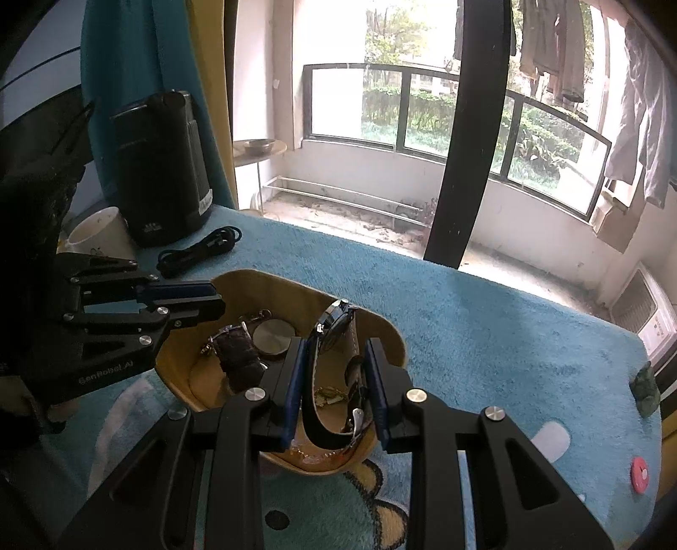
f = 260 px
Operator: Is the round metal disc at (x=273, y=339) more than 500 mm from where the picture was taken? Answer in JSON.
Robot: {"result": false}
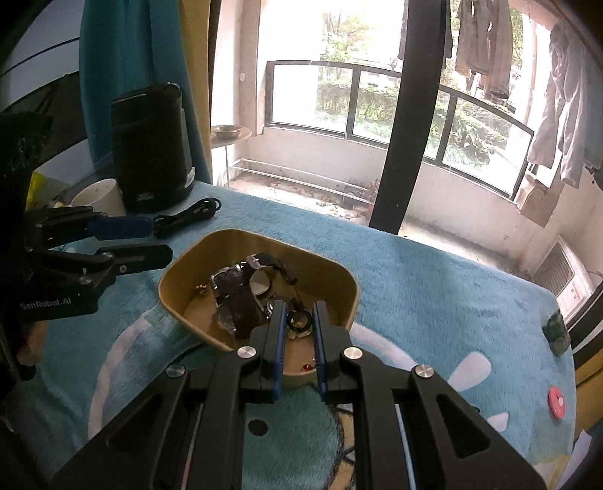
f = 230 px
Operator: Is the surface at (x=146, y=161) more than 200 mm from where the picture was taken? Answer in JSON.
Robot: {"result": true}
